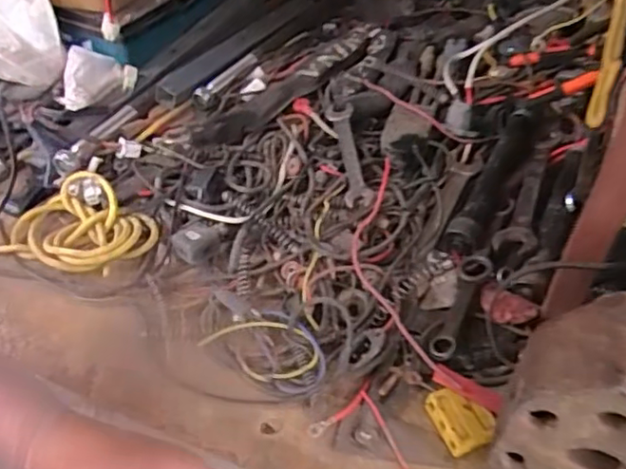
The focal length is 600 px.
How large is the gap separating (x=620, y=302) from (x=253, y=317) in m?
0.286

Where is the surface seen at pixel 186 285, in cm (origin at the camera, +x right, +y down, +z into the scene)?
(-11.2, 4.5, 53.9)

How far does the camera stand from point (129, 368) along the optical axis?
1.573 ft

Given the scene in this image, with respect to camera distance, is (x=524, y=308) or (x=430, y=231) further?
(x=430, y=231)

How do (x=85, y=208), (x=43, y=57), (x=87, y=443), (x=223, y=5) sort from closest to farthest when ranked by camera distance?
1. (x=87, y=443)
2. (x=85, y=208)
3. (x=43, y=57)
4. (x=223, y=5)

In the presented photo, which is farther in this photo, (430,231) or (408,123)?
(408,123)

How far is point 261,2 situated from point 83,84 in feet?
0.979

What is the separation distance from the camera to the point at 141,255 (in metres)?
0.563

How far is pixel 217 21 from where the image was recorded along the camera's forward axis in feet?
2.521

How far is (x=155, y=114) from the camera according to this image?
2.208 ft

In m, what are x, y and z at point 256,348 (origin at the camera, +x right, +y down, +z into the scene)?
(-0.046, 0.094, 0.491)

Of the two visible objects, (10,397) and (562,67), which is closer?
(10,397)

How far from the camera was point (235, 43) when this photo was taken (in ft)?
2.500

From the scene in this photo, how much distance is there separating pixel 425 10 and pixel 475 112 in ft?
0.890

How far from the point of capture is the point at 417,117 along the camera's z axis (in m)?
0.606

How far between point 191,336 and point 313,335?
0.101 metres

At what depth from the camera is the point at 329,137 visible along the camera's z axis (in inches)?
25.26

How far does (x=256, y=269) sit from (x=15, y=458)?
0.277m

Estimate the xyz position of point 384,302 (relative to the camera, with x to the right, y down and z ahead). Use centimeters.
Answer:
(5.8, 5.5, 48.2)

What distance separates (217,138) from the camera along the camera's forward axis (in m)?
0.633

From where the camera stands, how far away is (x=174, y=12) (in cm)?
73.9

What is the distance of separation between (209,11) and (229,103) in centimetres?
16.6

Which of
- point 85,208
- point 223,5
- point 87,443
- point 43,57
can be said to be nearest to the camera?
point 87,443
